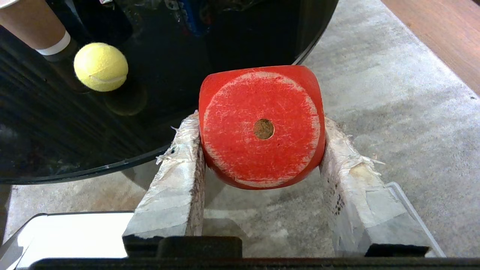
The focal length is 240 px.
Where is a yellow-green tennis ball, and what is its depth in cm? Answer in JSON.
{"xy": [100, 66], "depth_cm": 31.0}
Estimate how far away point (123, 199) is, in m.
0.730
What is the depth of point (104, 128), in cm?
32.8
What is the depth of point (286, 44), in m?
0.367
